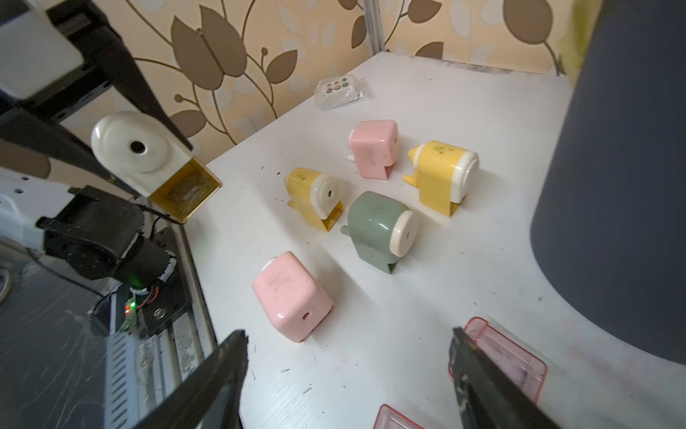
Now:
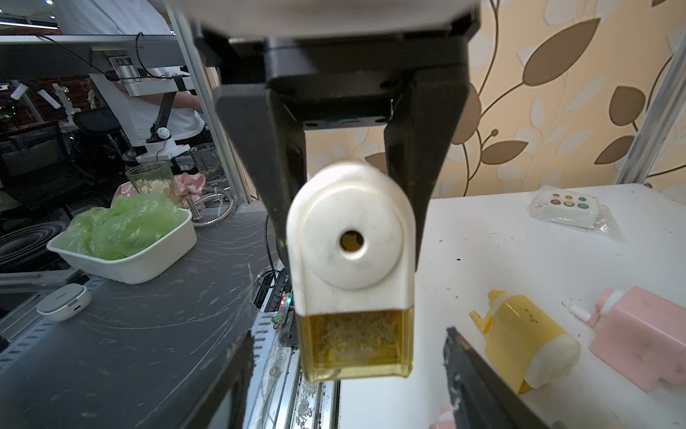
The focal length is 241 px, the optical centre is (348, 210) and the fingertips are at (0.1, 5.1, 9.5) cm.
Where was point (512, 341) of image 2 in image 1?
[302, 200]
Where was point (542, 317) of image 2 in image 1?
[308, 173]
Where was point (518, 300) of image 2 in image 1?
[295, 172]
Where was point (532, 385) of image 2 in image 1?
[325, 218]
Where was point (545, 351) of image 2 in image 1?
[313, 192]
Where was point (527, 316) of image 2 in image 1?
[300, 178]
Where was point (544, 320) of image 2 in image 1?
[309, 174]
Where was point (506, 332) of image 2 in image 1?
[298, 197]
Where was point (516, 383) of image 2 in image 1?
[321, 224]
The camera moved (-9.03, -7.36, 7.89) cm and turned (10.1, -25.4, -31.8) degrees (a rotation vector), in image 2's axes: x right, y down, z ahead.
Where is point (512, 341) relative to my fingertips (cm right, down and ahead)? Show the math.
Same point in image 1: (302, 200)
Lens distortion: small
Without the rotation = (302, 200) rotated by (-10.1, 25.4, 31.8) degrees = (406, 248)
Shift in x = 406 - 512 = -106 px
Pixels from centre = 406 - 348 = 58 px
Depth = (focal length · move right - pixels from centre · move ahead) / shift = (241 · (-9.03) - 58 · 7.89) / (-106) = (-2176.23 - 457.62) / (-106) = -2633.85 / (-106) = 24.8 cm
Right of the camera ≈ 16.9 cm
Down from the camera ≈ 12.6 cm
Offset = (right, down, depth) - fingertips = (16.9, 12.6, 24.8) - (0.1, 5.1, 9.5) = (16.8, 7.5, 15.3) cm
Between the fingers? no
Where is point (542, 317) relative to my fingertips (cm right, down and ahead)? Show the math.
Same point in image 1: (308, 173)
Lens distortion: small
Without the rotation = (308, 173) rotated by (-10.1, 25.4, 31.8) degrees = (426, 228)
Shift in x = 426 - 542 = -116 px
Pixels from centre = 426 - 348 = 78 px
Depth = (focal length · move right - pixels from centre · move ahead) / shift = (241 · (-9.03) - 78 · 7.89) / (-116) = (-2176.23 - 615.42) / (-116) = -2791.65 / (-116) = 24.1 cm
Right of the camera ≈ 19.4 cm
Down from the camera ≈ 10.0 cm
Offset = (right, down, depth) - fingertips = (19.4, 10.0, 24.1) - (0.1, 5.1, 9.5) = (19.3, 4.9, 14.6) cm
Between the fingers? no
